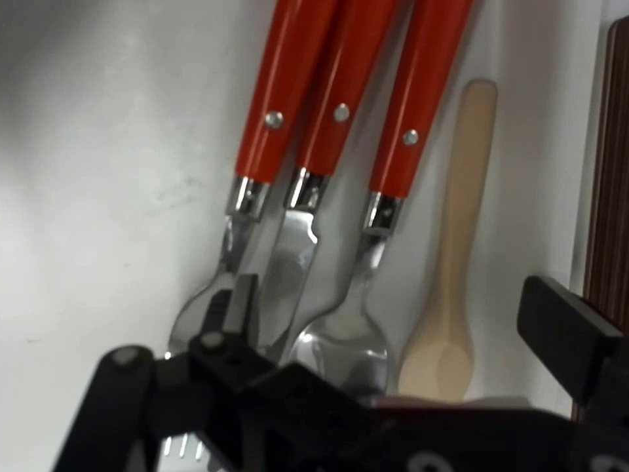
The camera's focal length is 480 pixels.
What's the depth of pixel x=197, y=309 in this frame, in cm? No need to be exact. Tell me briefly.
The estimated depth of pixel x=197, y=309 from the camera is 17 cm.

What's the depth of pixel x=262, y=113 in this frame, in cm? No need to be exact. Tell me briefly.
The estimated depth of pixel x=262, y=113 from the camera is 14 cm.

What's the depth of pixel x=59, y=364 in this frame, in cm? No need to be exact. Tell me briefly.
The estimated depth of pixel x=59, y=364 from the camera is 17 cm.

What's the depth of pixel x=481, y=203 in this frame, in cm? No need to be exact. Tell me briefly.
The estimated depth of pixel x=481, y=203 from the camera is 17 cm.

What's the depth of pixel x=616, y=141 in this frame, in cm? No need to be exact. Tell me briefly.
The estimated depth of pixel x=616, y=141 from the camera is 16 cm.

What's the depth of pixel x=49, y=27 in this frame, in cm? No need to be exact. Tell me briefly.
The estimated depth of pixel x=49, y=27 from the camera is 14 cm.

